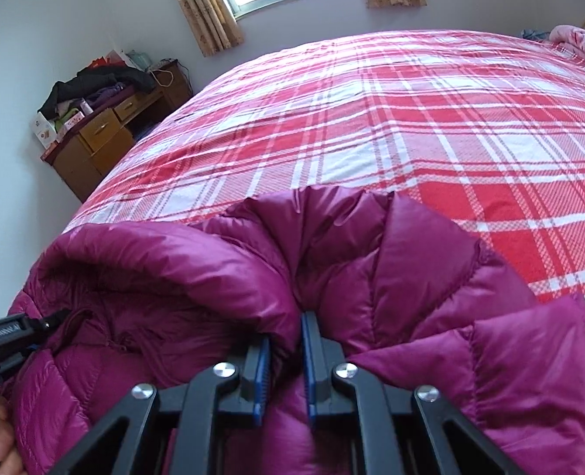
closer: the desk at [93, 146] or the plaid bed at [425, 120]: plaid bed
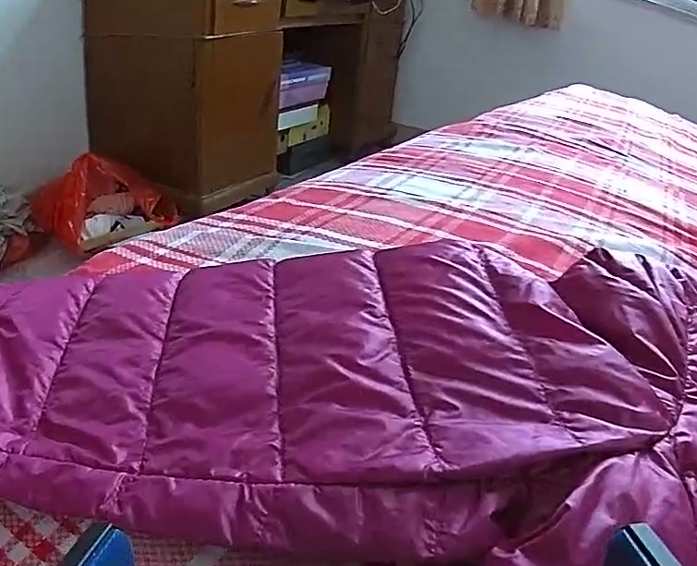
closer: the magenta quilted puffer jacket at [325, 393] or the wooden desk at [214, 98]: magenta quilted puffer jacket
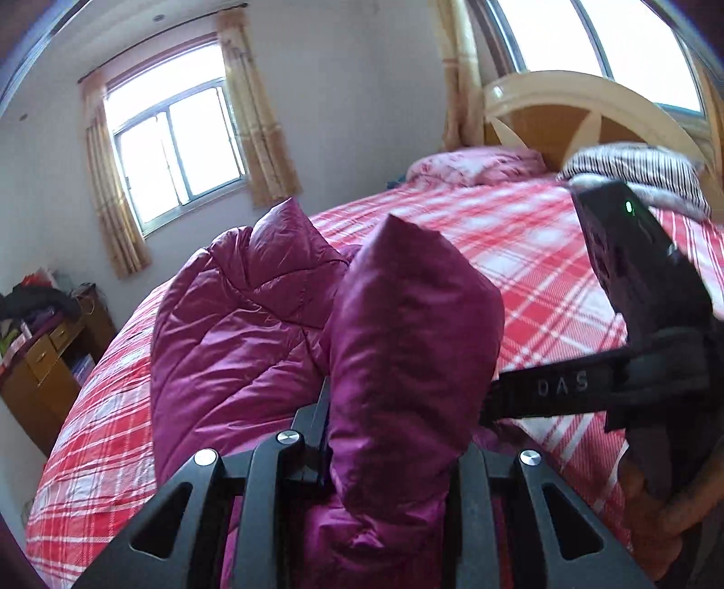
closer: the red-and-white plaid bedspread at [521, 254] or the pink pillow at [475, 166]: red-and-white plaid bedspread
